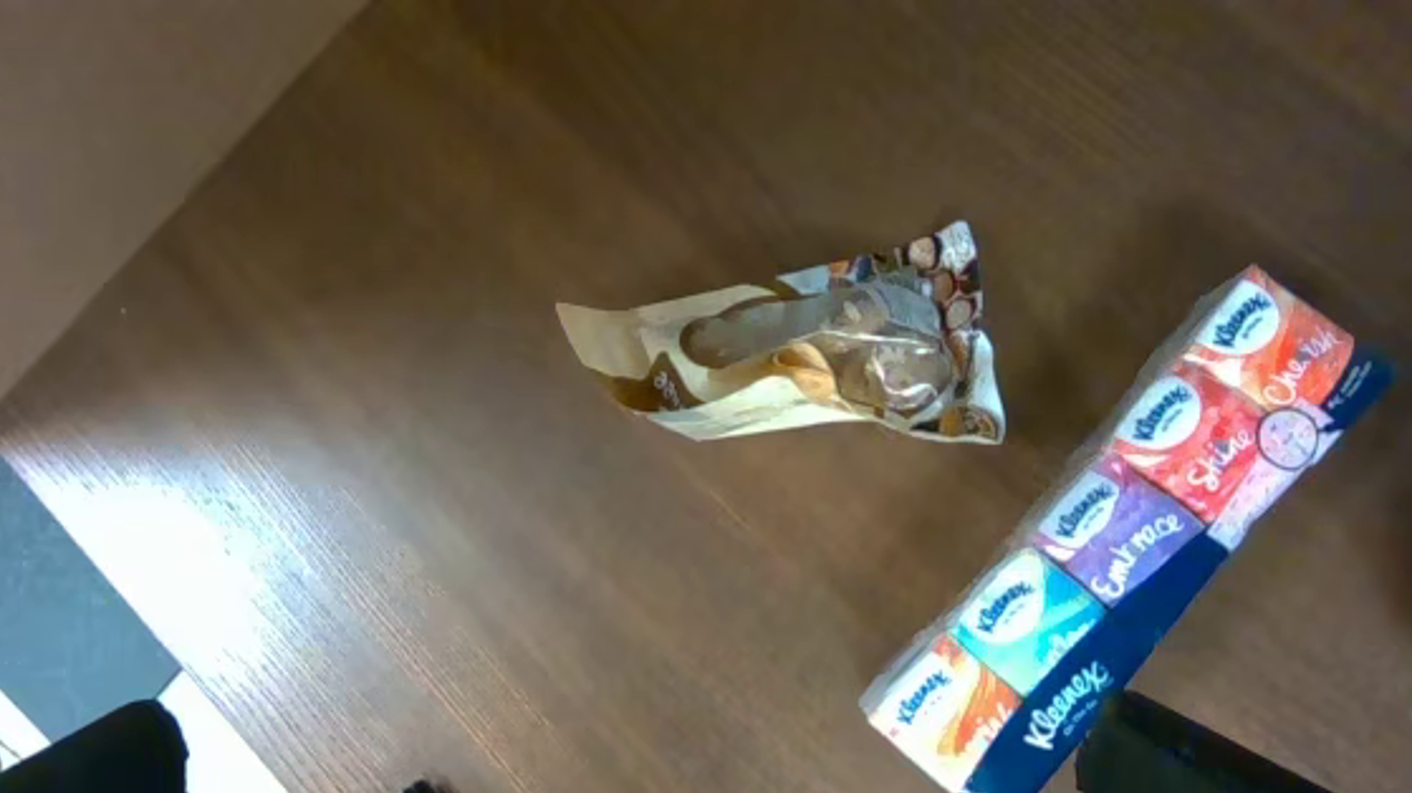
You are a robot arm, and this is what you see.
the tissue pack at pixel (1137, 529) span across (m): 0.070
camera range to the tissue pack at pixel (1137, 529) (m): 0.352
the crumpled snack bag at pixel (809, 367) distance from viewpoint (m): 0.386
